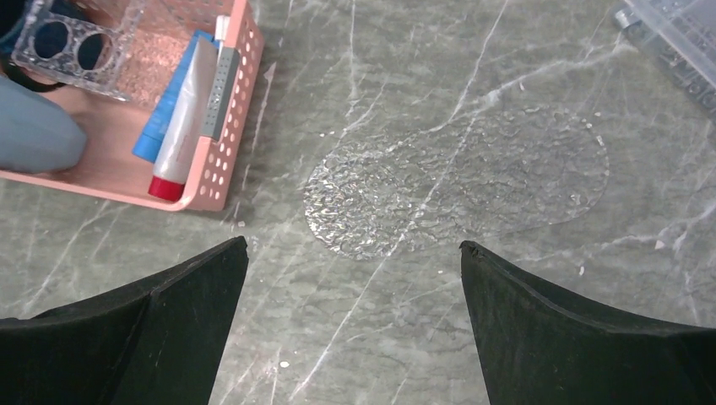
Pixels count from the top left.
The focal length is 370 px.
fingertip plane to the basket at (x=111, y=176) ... 19 centimetres.
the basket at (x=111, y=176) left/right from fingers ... 27 centimetres to the left.
